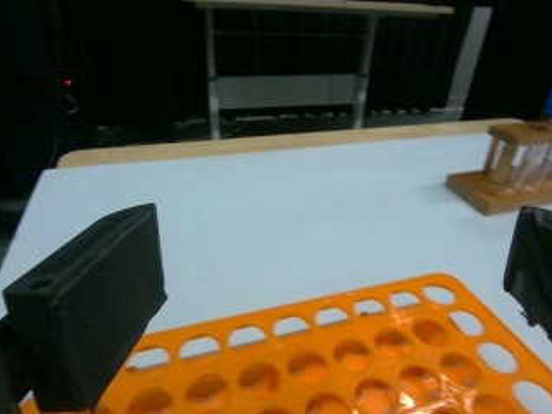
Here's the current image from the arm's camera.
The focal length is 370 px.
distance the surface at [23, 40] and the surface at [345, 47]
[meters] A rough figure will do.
1.50 m
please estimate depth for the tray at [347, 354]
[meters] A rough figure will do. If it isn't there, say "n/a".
0.18 m
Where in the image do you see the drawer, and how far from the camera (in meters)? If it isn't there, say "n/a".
n/a
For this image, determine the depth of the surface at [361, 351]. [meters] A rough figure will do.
0.18 m
